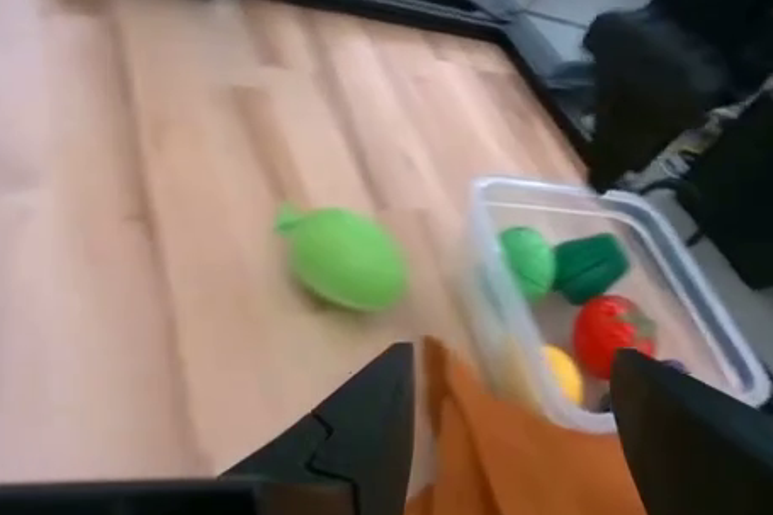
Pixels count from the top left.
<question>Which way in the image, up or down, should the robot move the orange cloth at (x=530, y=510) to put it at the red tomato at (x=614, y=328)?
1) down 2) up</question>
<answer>2) up</answer>
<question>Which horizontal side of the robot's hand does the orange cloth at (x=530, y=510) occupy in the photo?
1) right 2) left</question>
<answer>1) right</answer>
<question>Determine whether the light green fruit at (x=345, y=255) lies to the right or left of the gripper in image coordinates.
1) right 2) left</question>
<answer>2) left</answer>
